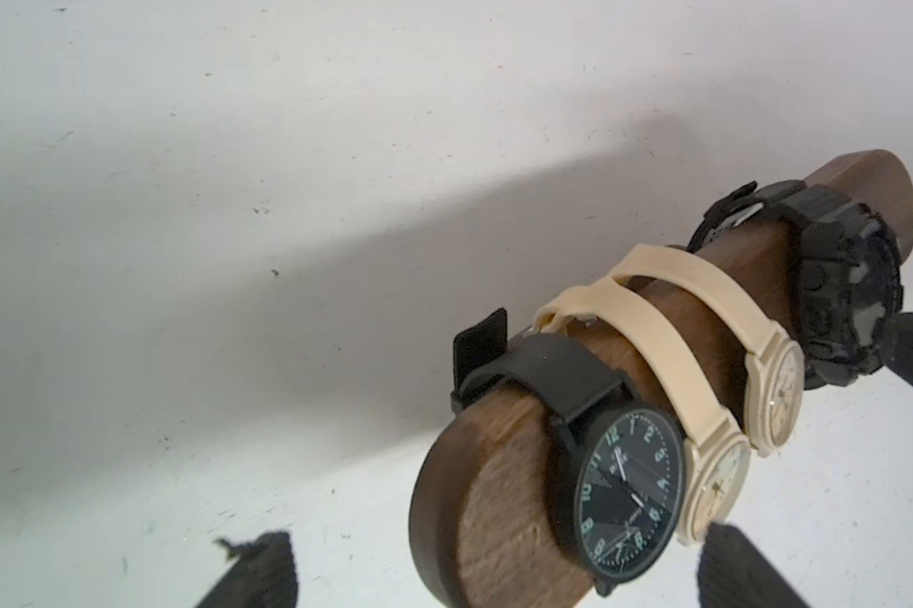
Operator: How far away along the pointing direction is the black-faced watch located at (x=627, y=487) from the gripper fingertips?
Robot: 42 millimeters.
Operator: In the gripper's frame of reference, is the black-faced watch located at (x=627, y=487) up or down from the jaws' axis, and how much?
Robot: 34 millimeters down.
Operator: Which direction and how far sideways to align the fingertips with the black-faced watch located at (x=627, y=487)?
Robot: 30 millimeters right.
